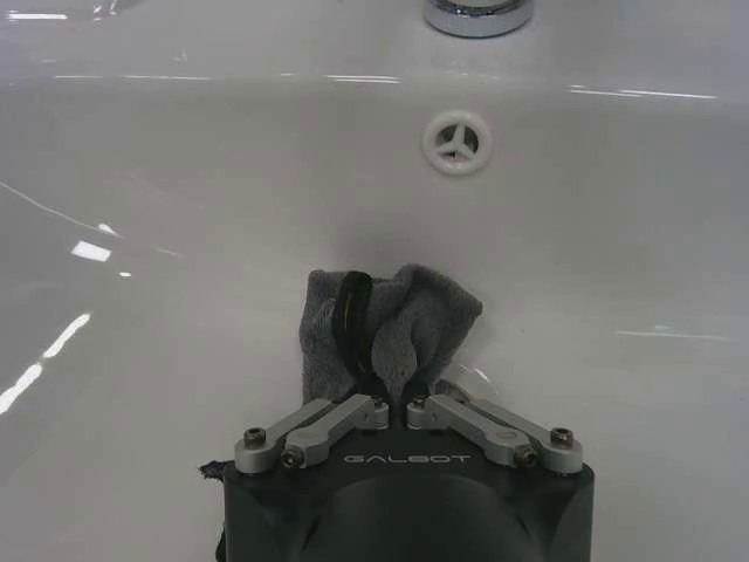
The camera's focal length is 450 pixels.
- What would you say the width of the drain near (457, 141) is?
- ~2.7 cm
- What is the depth value of the drain near (457, 141)?
- ~17.9 cm
- From the grey towel near (446, 310), how far is the drain near (457, 141)?
- ~7.0 cm
- Tell me the distance between the camera and the grey towel near (446, 310).
- ~19.4 cm
